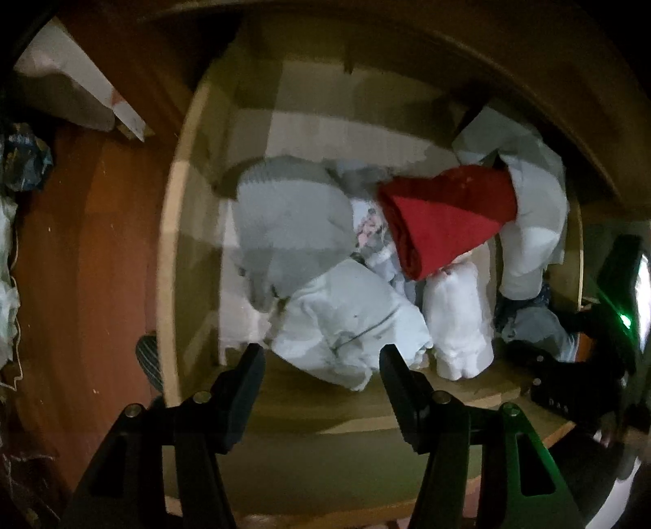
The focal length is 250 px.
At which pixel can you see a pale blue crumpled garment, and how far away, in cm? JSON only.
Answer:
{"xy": [346, 326], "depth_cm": 15.7}

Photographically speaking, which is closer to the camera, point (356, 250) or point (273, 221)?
point (273, 221)

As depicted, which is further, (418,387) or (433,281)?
(433,281)

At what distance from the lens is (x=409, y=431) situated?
0.225ft

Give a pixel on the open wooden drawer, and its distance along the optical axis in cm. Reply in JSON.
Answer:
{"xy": [175, 228], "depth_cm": 10.6}

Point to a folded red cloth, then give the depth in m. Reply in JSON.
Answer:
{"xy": [444, 220], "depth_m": 0.147}

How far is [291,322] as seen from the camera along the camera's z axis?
161 millimetres

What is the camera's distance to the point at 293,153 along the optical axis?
7.04 inches

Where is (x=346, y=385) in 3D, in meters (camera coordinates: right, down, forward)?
(0.017, 0.071, 0.160)

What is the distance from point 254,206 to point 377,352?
0.393ft

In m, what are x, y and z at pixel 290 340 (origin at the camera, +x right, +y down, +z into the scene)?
(-0.020, 0.039, 0.160)

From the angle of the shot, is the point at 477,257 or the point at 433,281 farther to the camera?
the point at 477,257

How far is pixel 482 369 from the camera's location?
6.27 inches

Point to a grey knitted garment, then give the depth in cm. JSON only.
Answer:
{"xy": [285, 228], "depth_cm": 14.1}

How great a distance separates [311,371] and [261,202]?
0.113 metres

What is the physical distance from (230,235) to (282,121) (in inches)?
4.09

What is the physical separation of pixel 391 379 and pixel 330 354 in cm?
7.0

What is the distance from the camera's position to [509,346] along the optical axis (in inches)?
8.15

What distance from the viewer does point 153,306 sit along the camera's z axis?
1.292ft

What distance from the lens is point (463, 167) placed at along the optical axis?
6.56 inches

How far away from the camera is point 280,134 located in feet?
0.577

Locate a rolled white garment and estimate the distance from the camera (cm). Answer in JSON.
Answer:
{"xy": [460, 322], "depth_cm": 15.8}
